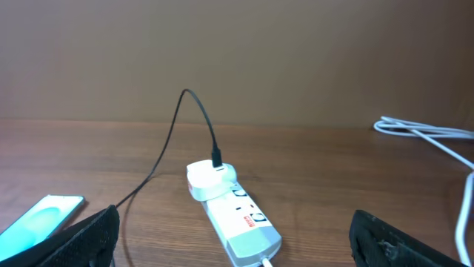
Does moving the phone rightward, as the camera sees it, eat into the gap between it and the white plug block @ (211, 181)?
Yes.

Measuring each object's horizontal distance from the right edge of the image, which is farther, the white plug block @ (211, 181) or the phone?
The phone.

